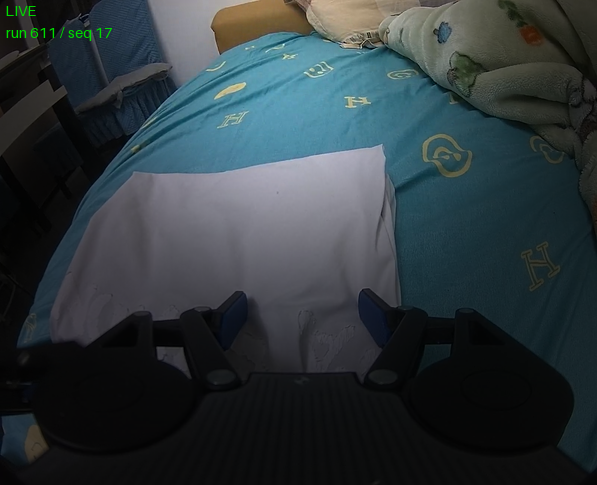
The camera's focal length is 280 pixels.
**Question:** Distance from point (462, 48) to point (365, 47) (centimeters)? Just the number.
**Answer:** 47.6

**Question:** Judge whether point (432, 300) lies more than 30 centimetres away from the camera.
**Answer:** No

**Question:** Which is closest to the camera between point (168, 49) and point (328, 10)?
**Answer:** point (328, 10)

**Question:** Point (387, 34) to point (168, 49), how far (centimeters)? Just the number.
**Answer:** 108.5

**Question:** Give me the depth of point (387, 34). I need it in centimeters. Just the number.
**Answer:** 58.0

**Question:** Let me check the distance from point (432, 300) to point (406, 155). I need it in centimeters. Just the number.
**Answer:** 18.7

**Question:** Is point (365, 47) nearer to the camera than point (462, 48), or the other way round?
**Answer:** point (462, 48)

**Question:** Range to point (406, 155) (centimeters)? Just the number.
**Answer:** 30.7

